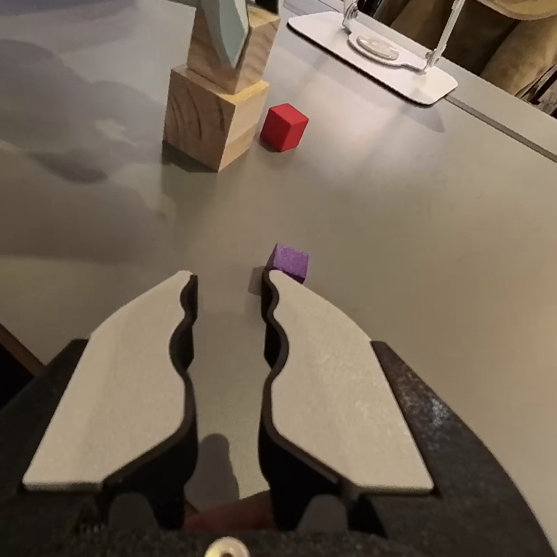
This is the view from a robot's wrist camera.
How much distance separates the camera from the point at [63, 257]? I need it in cm.
18.4 centimeters
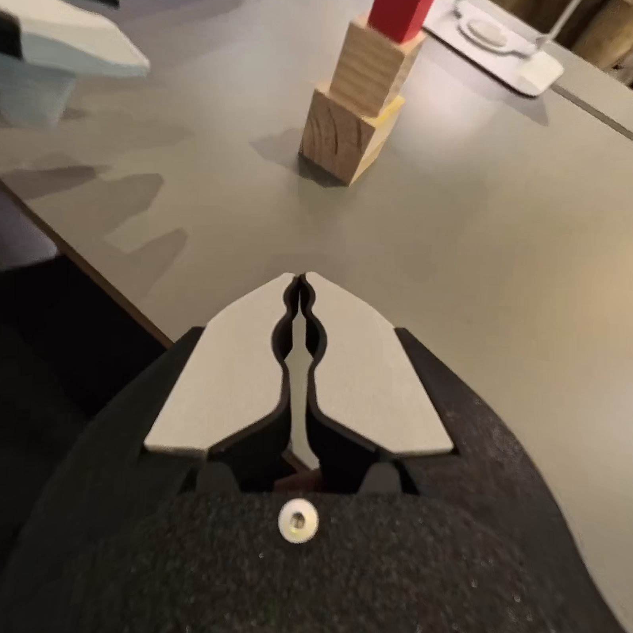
How much distance separates the camera from the point at [22, 367]? I need it in cm.
24.8 centimeters
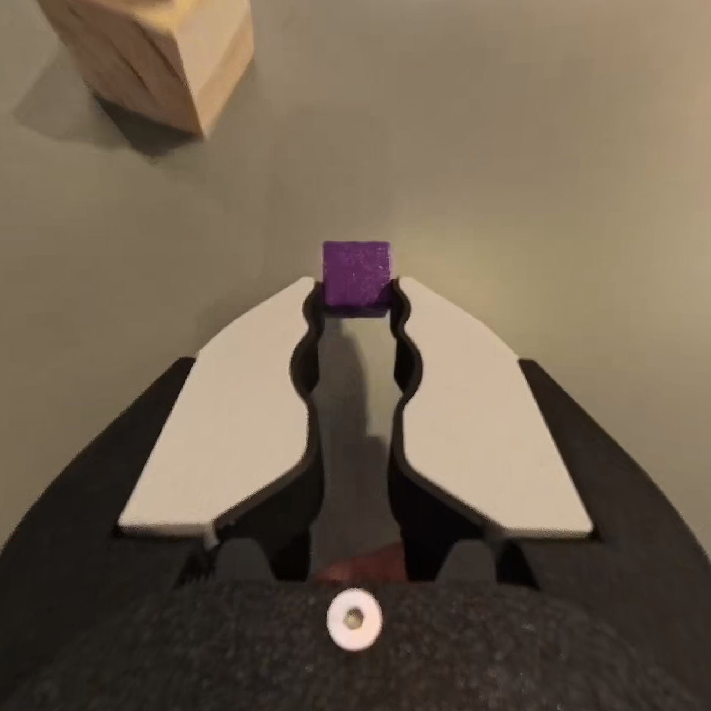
How much distance separates the camera from the point at [344, 531]? I need it in cm.
16.2 centimeters
